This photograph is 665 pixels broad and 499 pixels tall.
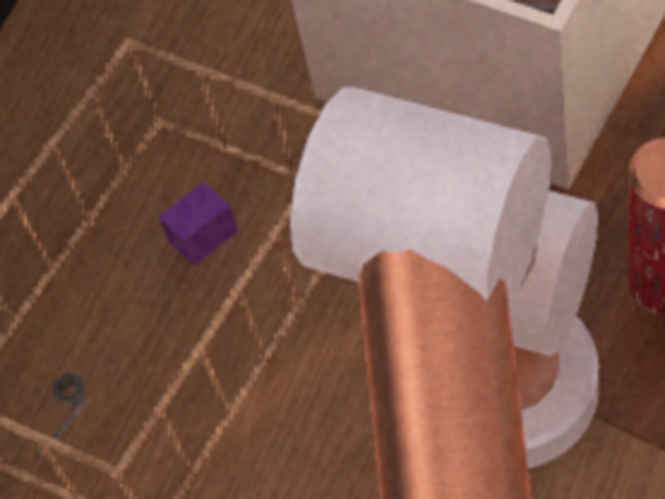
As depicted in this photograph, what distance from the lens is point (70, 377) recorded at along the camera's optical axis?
45.59 inches

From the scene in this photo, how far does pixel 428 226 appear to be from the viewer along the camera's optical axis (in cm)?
78.1

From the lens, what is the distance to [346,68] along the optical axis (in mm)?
1210

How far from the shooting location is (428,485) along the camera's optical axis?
2.504ft

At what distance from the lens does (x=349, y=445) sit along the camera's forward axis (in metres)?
1.113

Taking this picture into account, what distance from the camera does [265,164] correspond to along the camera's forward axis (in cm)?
123.5

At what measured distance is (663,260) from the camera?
1067 mm

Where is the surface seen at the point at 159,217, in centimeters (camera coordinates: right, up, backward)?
(-11.4, 2.1, -119.0)

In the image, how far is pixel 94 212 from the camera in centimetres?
123.3

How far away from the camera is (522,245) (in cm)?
82.5
